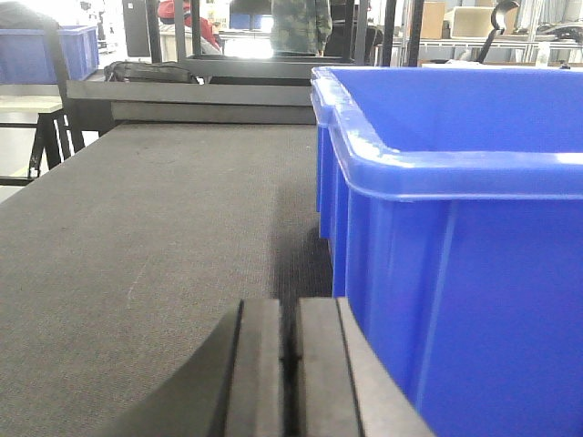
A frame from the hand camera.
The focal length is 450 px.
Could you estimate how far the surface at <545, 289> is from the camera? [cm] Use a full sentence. The surface at <545, 289> has a depth from the camera of 20.8 centimetres.
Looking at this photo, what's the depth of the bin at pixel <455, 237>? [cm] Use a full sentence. The z-distance from the camera to the bin at pixel <455, 237> is 19.5 centimetres.
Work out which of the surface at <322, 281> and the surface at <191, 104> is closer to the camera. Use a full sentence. Of the surface at <191, 104> and the surface at <322, 281>, the one nearer the lens is the surface at <322, 281>.
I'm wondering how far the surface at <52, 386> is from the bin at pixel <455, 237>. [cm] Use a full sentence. In the real scene, the bin at pixel <455, 237> and the surface at <52, 386> are separated by 26.6 centimetres, point to point.
